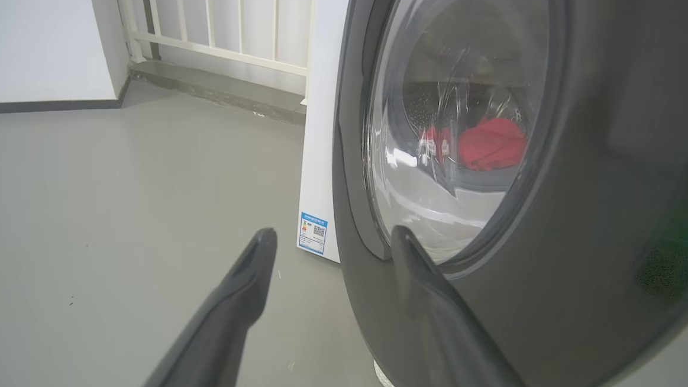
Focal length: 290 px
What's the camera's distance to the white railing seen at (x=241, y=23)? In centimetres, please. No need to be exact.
131 centimetres

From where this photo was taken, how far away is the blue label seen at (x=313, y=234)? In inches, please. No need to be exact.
28 inches

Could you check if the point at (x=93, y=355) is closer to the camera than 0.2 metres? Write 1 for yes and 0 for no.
0

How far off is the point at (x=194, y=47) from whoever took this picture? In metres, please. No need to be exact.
1.41 metres

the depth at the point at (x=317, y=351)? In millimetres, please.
549 millimetres

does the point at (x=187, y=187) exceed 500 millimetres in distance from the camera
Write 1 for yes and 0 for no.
1

